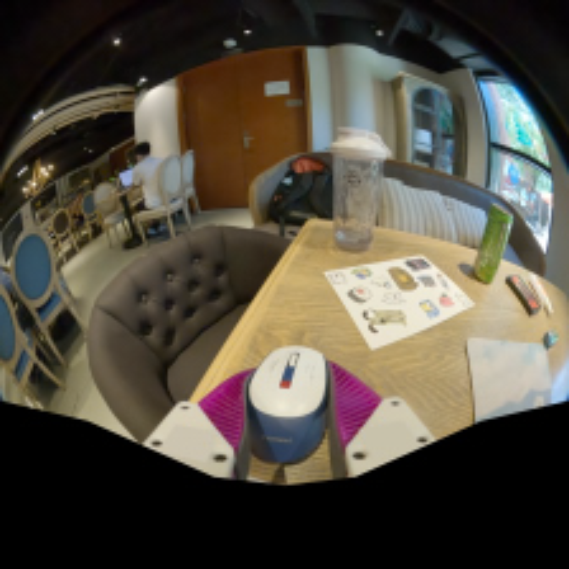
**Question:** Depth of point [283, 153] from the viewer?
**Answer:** 254 cm.

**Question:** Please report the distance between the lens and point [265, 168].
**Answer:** 269 cm.

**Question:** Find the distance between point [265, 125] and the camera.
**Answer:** 234 cm.

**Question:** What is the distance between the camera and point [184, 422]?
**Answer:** 8 cm.

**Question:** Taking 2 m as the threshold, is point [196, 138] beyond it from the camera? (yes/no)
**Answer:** Yes.

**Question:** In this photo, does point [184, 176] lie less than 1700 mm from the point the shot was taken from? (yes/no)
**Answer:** No.

